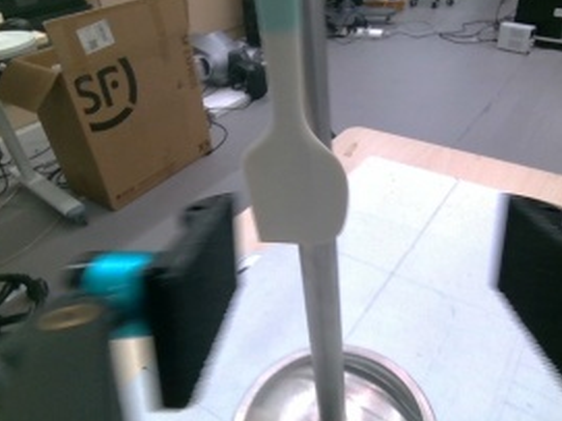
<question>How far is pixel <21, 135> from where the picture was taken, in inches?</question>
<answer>92.6</answer>
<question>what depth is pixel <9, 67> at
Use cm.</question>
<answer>152.6</answer>
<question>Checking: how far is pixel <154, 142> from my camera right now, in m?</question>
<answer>1.766</answer>
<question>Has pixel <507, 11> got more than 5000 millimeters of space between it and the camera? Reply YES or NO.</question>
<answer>NO</answer>
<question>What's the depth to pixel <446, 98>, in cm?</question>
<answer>229.2</answer>
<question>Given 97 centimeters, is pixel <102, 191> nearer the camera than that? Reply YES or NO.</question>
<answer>NO</answer>
